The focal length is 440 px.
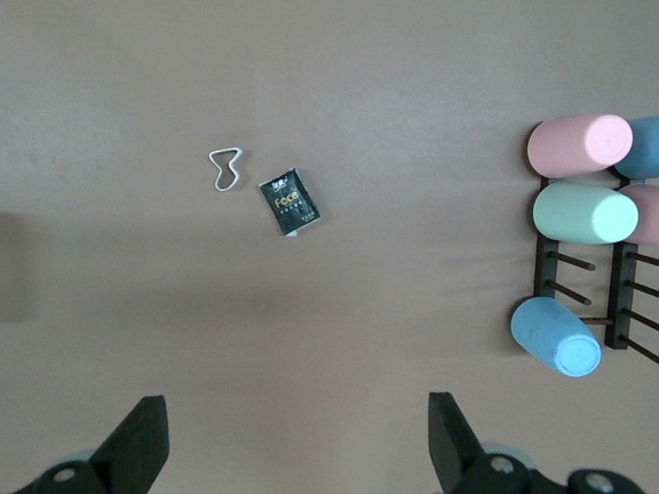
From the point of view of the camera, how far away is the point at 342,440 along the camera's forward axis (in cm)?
65.3

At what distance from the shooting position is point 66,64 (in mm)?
569

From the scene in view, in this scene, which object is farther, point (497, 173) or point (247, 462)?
point (247, 462)

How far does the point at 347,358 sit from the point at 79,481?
547 millimetres

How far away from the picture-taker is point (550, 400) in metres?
0.64

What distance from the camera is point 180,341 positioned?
63.0 centimetres

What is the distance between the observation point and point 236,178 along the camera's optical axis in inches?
23.19

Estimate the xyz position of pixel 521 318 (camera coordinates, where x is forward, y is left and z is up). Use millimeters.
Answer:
(587, -254, -95)

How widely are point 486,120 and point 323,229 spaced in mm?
258

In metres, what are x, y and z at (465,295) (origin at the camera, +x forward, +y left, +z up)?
(0.615, -0.188, -0.067)

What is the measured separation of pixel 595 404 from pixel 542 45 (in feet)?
1.66

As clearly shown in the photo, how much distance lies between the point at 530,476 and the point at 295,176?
49.5 cm

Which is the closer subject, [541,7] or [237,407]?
[541,7]

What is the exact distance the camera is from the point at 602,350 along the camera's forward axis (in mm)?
628

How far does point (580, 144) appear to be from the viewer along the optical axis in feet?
1.55

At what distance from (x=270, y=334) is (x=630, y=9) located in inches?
24.88

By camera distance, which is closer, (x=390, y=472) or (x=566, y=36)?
(x=566, y=36)

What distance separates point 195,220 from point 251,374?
0.766ft

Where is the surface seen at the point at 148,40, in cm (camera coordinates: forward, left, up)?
(56.3, 23.4, 26.7)

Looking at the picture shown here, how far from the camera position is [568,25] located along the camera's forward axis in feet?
1.82

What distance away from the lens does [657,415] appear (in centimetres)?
64.1
